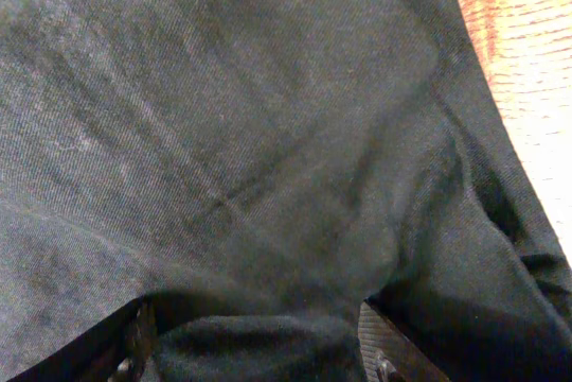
Measure how far the black garment near (243, 153) is from the gripper's fingertips.
a) 3.2in
b) 1.8in
b
